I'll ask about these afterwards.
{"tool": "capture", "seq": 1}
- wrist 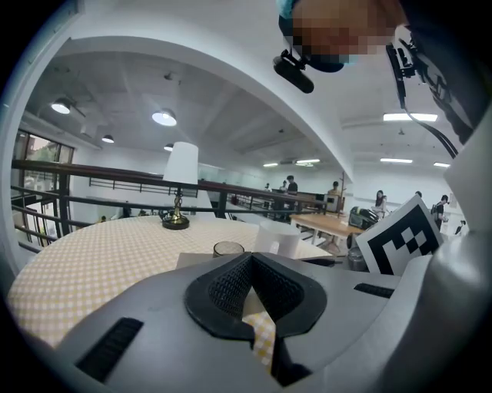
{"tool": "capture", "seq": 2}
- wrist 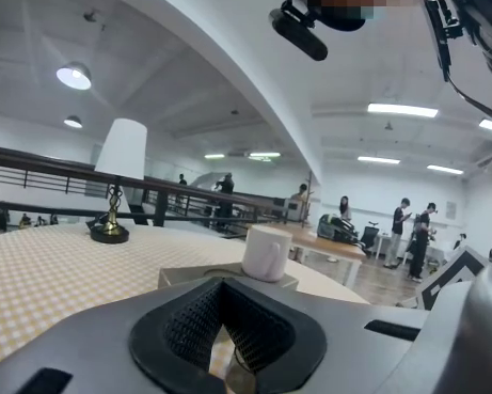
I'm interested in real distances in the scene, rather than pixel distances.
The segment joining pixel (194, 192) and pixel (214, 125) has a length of 4.2 m.
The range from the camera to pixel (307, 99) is 3.4 m.
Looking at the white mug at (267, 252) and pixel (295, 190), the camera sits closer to the white mug at (267, 252).
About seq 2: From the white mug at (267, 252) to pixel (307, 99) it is 4.1 m.
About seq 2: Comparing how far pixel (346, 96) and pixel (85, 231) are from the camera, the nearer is pixel (85, 231).
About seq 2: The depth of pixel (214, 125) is 4.7 m.
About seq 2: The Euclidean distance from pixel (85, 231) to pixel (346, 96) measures 4.4 m.
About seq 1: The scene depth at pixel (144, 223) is 0.4 m.
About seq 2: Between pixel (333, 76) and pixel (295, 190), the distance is 3.8 m.
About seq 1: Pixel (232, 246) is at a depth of 0.2 m.
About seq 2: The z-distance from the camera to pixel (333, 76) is 2.5 m.
